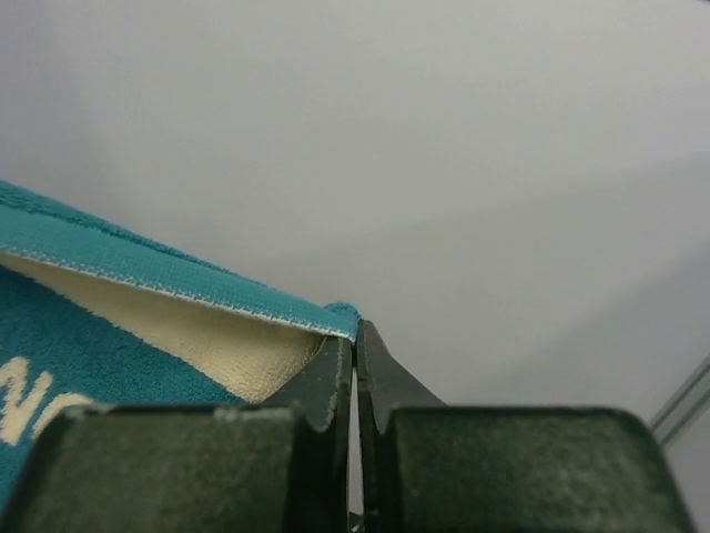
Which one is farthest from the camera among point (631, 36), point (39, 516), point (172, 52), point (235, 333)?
point (172, 52)

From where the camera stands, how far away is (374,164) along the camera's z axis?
59.8 centimetres

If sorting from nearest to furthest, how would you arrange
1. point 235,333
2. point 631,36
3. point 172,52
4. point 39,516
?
point 39,516 → point 235,333 → point 631,36 → point 172,52

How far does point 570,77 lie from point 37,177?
0.785 meters

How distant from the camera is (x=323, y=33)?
1.802 ft

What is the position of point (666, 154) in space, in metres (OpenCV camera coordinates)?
(0.389, -0.147, 0.544)

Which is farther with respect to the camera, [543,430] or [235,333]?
[235,333]

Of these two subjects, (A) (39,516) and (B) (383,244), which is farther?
(B) (383,244)

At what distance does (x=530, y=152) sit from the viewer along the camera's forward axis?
1.857 ft

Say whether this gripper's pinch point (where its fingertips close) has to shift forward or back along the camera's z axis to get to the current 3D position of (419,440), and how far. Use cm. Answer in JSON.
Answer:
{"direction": "back", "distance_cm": 11.6}

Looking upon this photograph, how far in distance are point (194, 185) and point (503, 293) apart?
0.482m

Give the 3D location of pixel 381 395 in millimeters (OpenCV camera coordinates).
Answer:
(4, 23, 82)

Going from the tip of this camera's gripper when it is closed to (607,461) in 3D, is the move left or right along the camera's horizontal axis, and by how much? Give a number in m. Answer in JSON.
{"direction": "right", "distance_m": 0.020}

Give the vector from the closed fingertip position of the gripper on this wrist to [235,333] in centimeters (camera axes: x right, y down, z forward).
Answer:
(-4.2, 0.3, 0.5)

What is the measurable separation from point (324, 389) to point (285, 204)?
1.865 feet

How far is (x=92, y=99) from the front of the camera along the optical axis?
2.024 feet

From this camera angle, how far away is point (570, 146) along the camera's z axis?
1.825ft

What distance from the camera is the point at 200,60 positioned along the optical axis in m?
0.579

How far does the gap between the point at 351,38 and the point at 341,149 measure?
0.138 m

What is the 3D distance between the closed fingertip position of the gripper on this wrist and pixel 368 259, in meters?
0.497

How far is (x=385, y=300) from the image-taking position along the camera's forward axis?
2.176 ft

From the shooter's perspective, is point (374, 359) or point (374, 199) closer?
point (374, 359)

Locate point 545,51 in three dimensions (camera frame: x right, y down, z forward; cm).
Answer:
(22.6, -26.7, 52.4)

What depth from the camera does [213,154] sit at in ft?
2.039

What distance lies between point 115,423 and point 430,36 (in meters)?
0.595

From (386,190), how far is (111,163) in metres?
0.415

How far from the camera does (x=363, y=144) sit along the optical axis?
0.590m
